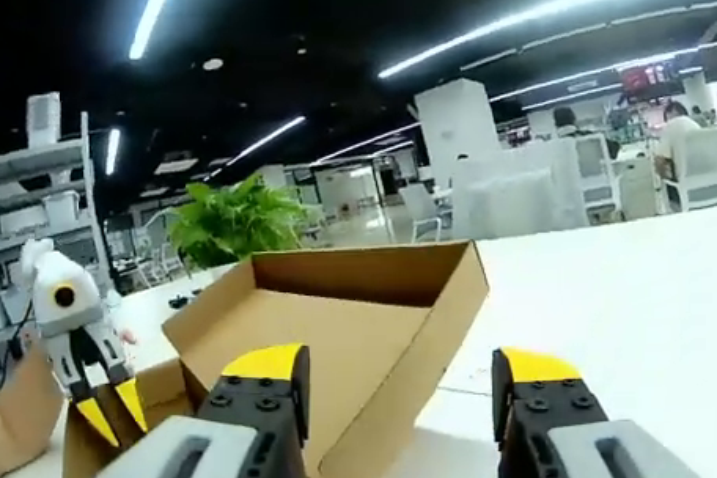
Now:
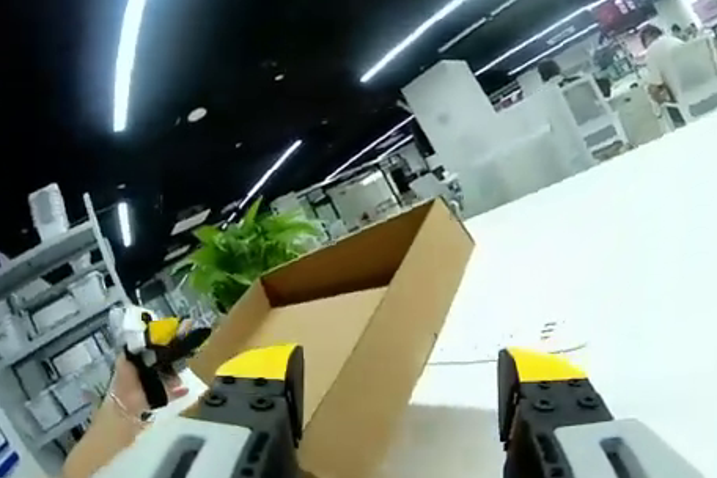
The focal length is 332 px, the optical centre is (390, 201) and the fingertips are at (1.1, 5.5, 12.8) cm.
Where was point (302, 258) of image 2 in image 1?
[303, 252]
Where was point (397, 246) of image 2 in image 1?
[413, 273]
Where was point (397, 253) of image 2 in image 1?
[413, 281]
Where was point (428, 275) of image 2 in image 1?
[447, 314]
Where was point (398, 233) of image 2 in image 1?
[418, 261]
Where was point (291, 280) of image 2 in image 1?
[286, 269]
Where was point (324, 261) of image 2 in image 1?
[328, 263]
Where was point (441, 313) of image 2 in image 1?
[451, 351]
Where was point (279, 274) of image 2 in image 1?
[273, 259]
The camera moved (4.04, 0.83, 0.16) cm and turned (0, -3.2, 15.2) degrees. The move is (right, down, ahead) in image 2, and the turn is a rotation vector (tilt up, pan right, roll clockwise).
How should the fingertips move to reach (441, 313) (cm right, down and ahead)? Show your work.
Match in image 1: (451, 351)
Lens distortion: too large to triangulate
Depth ≈ 15.7 cm
Right of the camera ≈ 2.5 cm
Down from the camera ≈ 5.6 cm
Offset = (right, down, depth) - fingertips = (2.5, 5.6, 15.7) - (1.1, 5.5, 12.8) = (1.4, 0.1, 2.9) cm
Between the fingers? no
